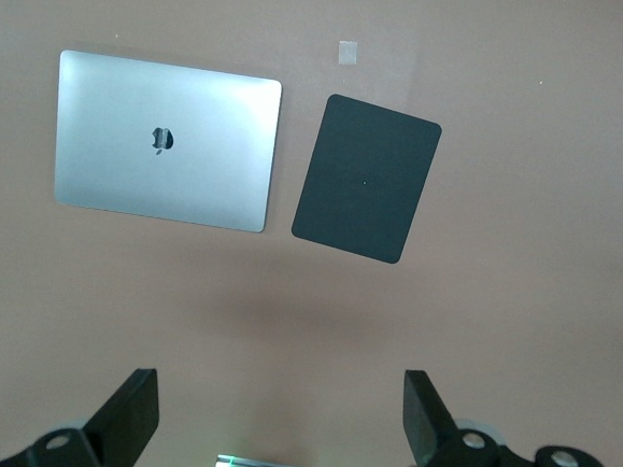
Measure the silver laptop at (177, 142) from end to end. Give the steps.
Physical size ~ 30.6 cm
Endpoints: (57, 125), (273, 157)
Apparent size = sqrt((273 - 57)**2 + (157 - 125)**2) = 218 px
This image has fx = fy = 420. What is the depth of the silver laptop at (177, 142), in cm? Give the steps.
Depth = focal length * physical size / apparent size = 420 * 30.6 / 218 = 59.0 cm
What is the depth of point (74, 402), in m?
0.659
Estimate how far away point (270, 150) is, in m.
0.575
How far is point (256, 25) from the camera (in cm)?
55.8
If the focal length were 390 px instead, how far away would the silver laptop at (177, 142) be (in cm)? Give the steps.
Depth = focal length * physical size / apparent size = 390 * 30.6 / 218 = 54.7 cm
